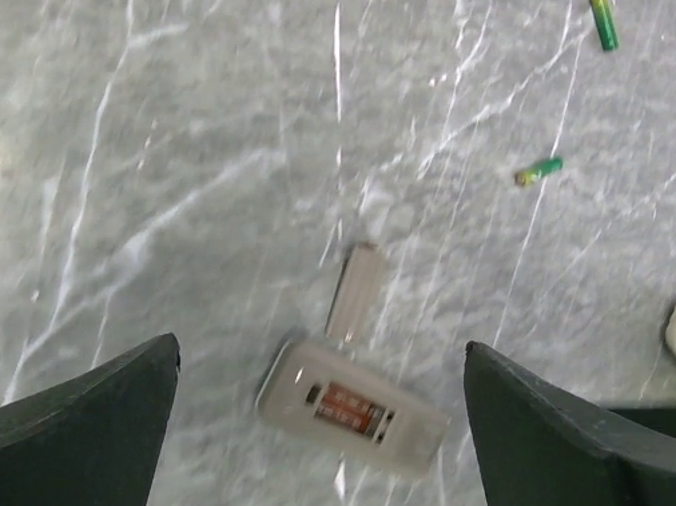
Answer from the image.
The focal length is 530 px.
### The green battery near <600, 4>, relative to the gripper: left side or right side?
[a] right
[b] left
[a] right

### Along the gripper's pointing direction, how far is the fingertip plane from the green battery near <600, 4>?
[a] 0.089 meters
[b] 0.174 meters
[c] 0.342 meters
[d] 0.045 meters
[c] 0.342 meters

